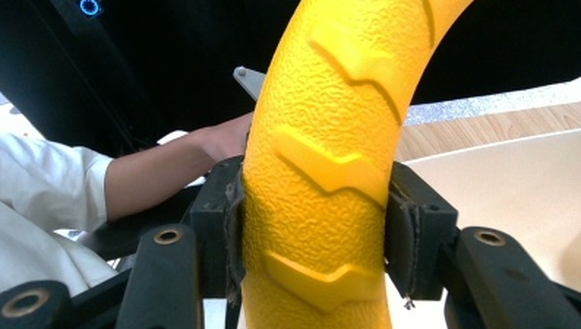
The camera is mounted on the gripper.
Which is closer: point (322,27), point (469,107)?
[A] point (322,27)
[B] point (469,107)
A
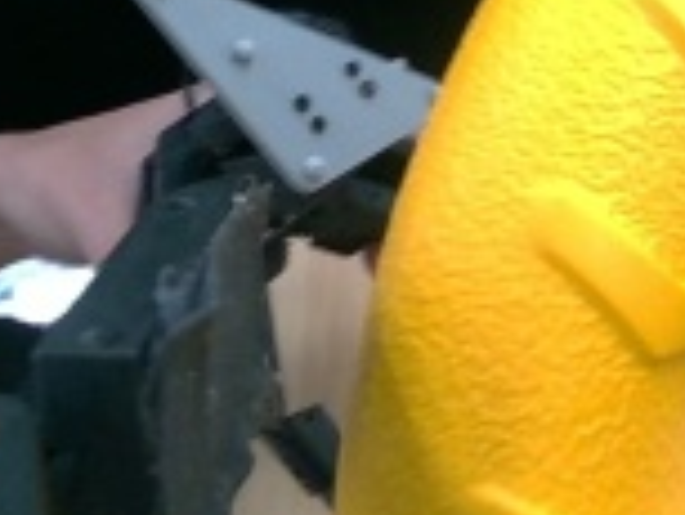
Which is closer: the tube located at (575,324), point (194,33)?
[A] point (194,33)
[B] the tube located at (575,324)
B
